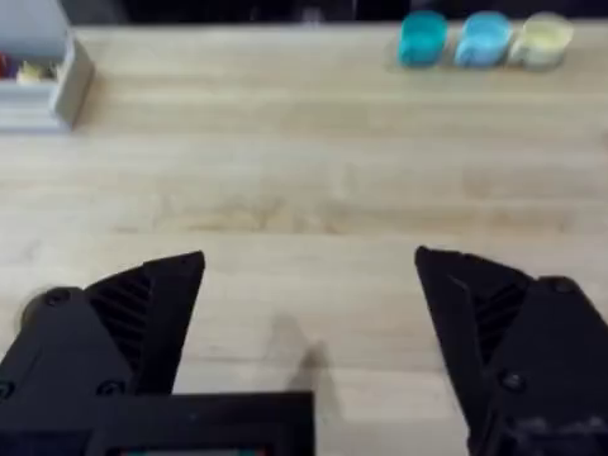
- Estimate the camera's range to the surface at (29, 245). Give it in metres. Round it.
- about 0.50 m
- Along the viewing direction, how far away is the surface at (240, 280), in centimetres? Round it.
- about 47 cm
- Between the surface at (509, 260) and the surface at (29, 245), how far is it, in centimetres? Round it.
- about 50 cm
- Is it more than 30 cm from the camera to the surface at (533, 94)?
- yep
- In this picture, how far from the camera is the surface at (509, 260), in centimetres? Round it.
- about 46 cm
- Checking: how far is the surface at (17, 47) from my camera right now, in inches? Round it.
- about 23 in
